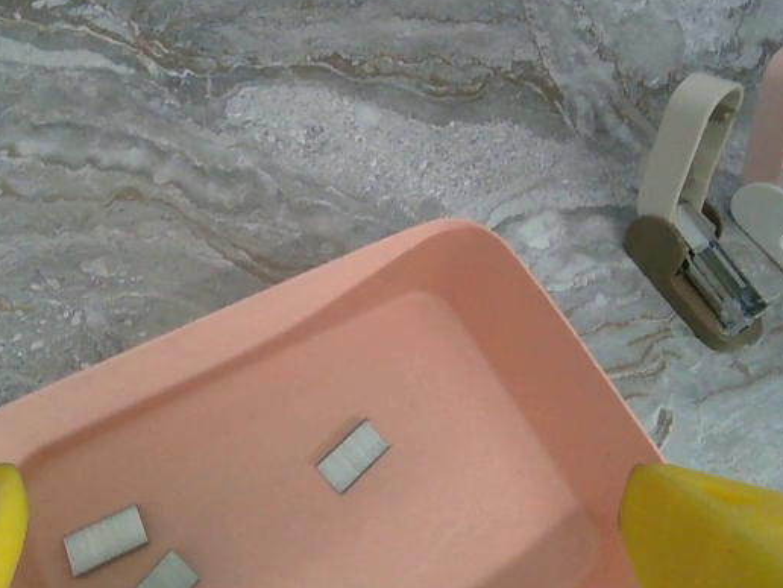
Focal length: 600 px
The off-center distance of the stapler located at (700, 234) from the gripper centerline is 0.154 m right.
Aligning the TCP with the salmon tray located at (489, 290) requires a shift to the right.
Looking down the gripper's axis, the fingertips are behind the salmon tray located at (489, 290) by 0.121 m.
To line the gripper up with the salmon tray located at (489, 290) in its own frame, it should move 0.060 m right and 0.025 m down.
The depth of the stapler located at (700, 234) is 0.240 m.
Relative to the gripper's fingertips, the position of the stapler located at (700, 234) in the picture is higher.
